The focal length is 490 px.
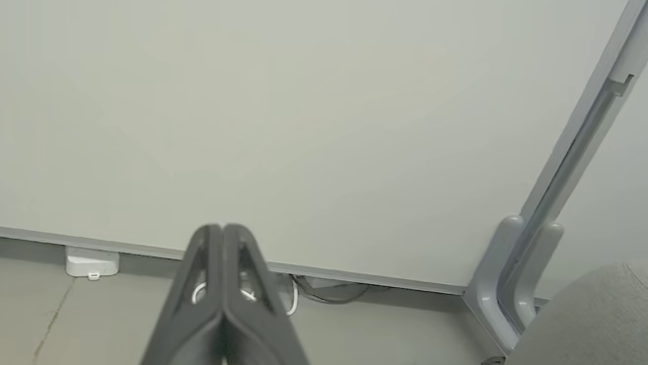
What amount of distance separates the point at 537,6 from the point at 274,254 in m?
0.540

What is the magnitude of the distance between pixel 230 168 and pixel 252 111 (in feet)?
0.326

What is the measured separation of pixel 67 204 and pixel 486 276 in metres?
0.760

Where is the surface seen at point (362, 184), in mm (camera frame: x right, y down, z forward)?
(61, 5, 814)

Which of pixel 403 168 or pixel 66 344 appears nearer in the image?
pixel 66 344

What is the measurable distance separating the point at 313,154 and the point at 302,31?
18.9 centimetres

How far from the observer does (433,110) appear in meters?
0.777

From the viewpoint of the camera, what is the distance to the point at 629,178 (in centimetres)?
89.8

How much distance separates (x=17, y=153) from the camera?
682 millimetres

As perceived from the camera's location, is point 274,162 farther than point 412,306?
No

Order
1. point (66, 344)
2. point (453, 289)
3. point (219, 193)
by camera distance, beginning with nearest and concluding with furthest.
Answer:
1. point (66, 344)
2. point (219, 193)
3. point (453, 289)

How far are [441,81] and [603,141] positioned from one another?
0.301m

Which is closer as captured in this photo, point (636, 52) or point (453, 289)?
point (636, 52)

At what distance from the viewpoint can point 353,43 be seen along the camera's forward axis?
706 mm

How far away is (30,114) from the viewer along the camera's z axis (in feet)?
2.165

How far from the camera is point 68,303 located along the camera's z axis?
726 mm

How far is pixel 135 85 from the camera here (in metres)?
0.671

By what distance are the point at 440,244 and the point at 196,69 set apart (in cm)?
52.0

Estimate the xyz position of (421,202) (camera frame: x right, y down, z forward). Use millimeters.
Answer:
(161, 35, 850)

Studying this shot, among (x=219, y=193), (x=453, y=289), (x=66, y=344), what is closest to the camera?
(x=66, y=344)

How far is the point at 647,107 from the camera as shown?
32.98 inches

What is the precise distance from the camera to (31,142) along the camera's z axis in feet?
2.222

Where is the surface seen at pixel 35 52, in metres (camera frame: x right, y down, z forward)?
(-0.403, -0.186, 0.624)
